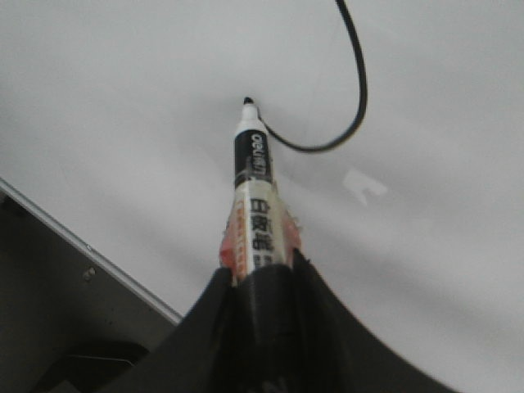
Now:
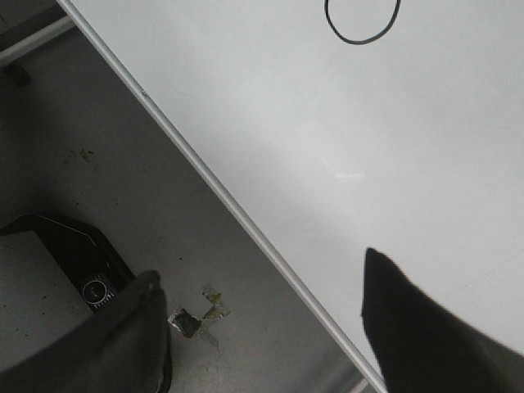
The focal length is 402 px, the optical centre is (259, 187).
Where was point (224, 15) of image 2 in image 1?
[126, 147]
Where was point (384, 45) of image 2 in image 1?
[355, 146]
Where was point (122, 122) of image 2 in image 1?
hidden
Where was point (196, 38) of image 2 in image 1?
[109, 180]
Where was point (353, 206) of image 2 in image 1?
hidden
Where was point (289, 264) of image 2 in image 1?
out of view
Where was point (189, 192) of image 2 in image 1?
hidden
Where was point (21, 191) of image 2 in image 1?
[52, 328]
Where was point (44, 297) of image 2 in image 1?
out of view
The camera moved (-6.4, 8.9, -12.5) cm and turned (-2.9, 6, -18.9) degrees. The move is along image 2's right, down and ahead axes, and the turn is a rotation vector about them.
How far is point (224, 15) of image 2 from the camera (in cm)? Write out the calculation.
Match in image 1: (126, 147)
Lens distortion: small
Corrected for the turn = (126, 147) rotated by (2.9, -6, 18.9) degrees = (102, 75)
Shift in x = 102 − 224 = -122 px
Pixels from centre = 102 − 259 = -157 px
Depth = (focal length × move right − pixels from centre × move ahead) / shift = (402 × (-6.4) − (-157) × (-12.5)) / (-122) = (-2572.8 − 1962.5) / (-122) = -4535.3 / (-122) = 37.2 cm
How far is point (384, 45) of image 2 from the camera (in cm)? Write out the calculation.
Match in image 1: (355, 146)
Lens distortion: small
Corrected for the turn = (355, 146) rotated by (2.9, -6, 18.9) degrees = (324, 153)
Shift in y = 153 − 45 = 108 px
Pixels from centre = 153 − 187 = -34 px
Depth = (focal length × move down − pixels from centre × move ahead) / shift = (402 × 8.9 − (-34) × (-12.5)) / 108 = (3577.8 − 425) / 108 = 3152.8 / 108 = 29.2 cm
